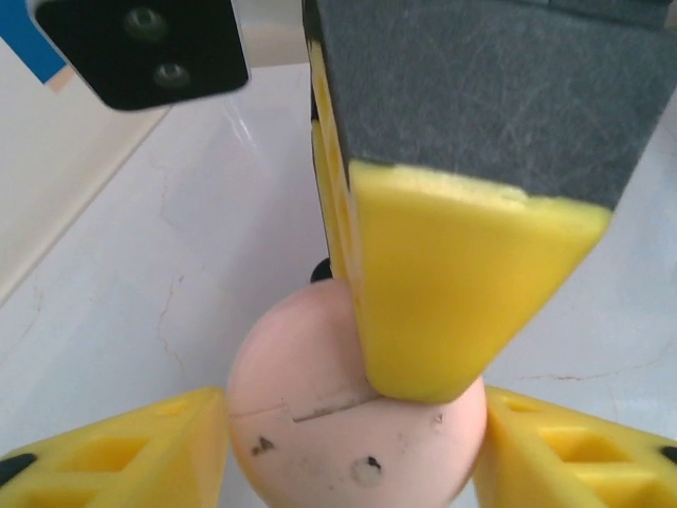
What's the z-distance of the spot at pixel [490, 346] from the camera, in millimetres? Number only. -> 62
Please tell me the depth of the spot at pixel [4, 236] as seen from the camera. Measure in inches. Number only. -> 20.0
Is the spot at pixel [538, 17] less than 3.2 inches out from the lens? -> Yes.
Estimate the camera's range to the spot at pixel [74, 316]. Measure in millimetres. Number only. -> 440
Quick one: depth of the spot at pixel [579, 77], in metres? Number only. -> 0.059
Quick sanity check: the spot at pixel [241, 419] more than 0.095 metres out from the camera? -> No.
